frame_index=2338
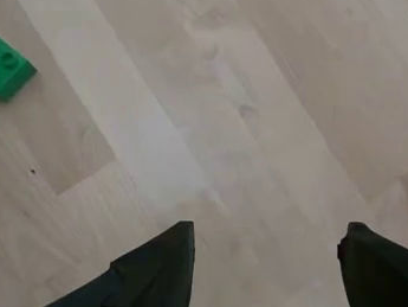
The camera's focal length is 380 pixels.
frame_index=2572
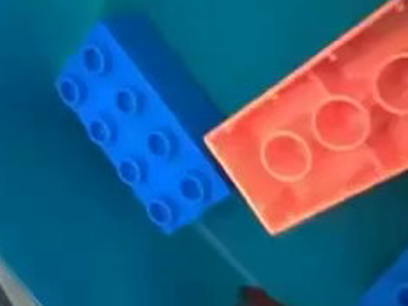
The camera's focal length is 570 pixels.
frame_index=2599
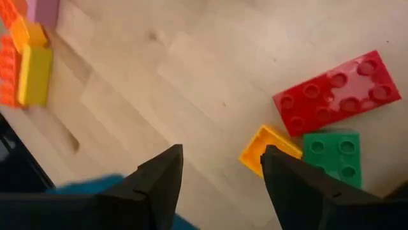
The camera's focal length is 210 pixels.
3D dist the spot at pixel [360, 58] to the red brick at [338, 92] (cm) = 2.3
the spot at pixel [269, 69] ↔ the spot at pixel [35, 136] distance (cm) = 34.6
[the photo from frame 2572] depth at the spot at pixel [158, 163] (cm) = 18.9
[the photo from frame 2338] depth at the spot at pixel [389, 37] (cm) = 31.2
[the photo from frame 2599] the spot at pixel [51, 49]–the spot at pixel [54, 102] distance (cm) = 6.9
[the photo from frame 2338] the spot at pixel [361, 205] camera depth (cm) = 28.6
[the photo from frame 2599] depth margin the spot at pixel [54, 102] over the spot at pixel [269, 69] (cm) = 12.0
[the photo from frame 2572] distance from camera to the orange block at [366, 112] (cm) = 14.5
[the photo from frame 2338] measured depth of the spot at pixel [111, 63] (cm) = 28.9
